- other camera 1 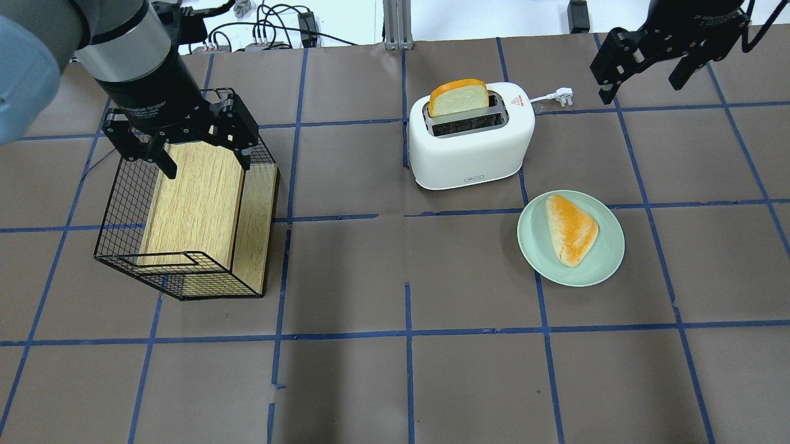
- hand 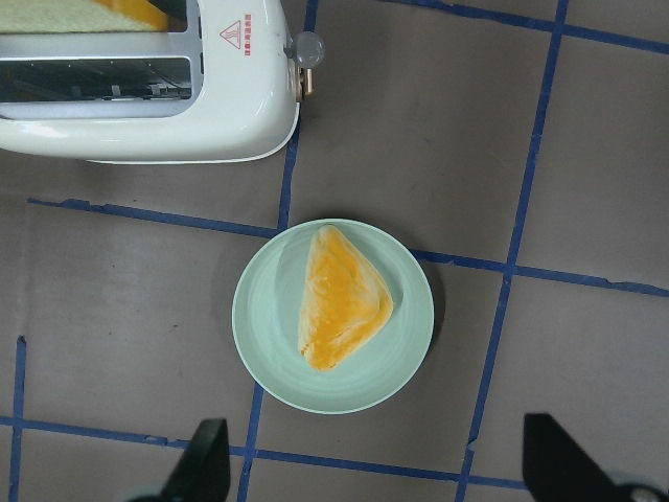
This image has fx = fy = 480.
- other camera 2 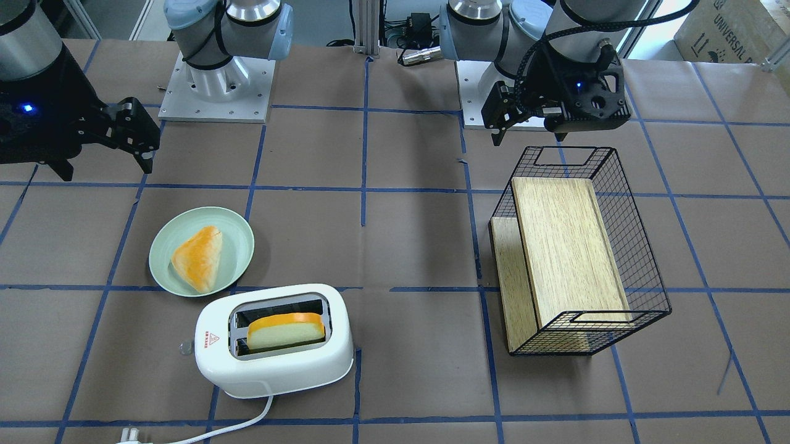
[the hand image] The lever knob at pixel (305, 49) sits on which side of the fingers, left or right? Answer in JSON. {"value": "left"}
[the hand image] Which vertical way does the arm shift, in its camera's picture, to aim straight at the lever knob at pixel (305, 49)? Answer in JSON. {"value": "up"}
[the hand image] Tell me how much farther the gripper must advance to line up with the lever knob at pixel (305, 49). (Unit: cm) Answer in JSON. {"value_cm": 18.8}
